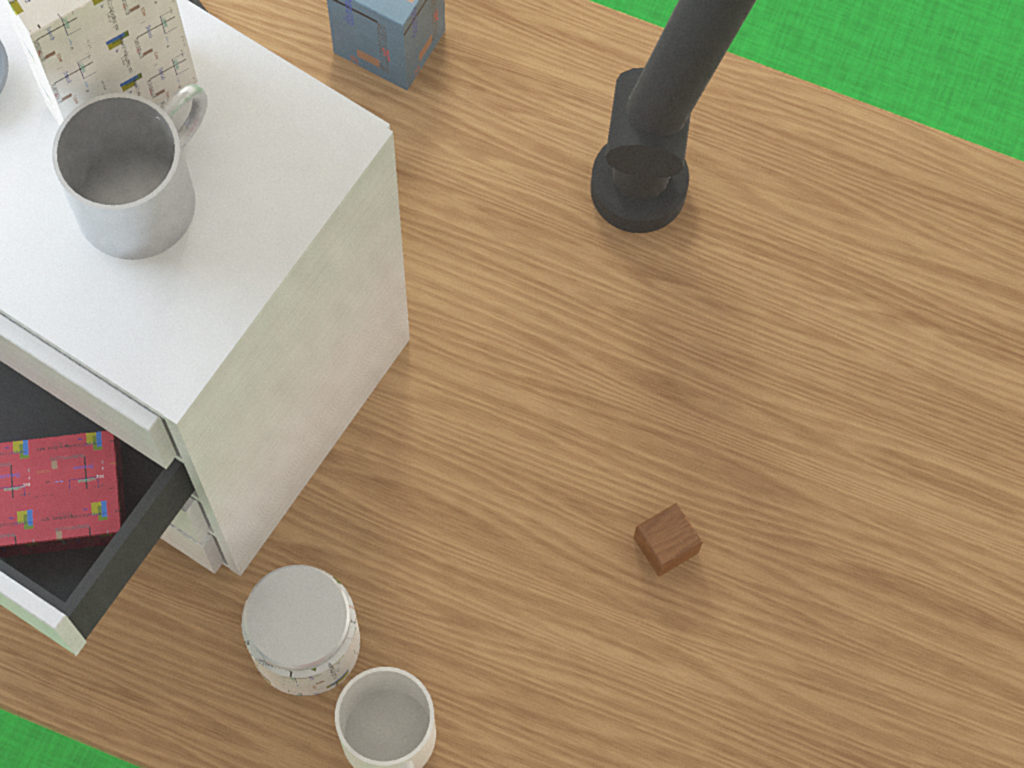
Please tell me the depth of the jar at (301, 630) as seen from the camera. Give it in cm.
The depth is 172 cm.

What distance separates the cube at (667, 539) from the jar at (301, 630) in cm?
It comes to 31 cm.

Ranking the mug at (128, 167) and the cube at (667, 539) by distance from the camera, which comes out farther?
The cube is further.

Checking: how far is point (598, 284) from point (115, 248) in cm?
Somewhere around 57 cm.

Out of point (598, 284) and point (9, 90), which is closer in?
Pretty sure it's point (9, 90).

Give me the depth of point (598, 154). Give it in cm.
It's 192 cm away.

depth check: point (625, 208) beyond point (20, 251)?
yes

